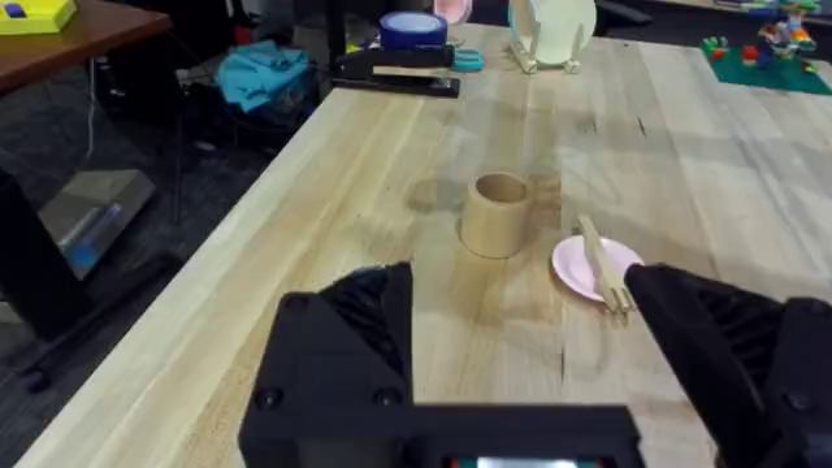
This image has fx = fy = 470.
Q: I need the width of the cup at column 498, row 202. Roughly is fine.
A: about 5 centimetres
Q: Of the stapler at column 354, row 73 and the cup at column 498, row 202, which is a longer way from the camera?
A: the stapler
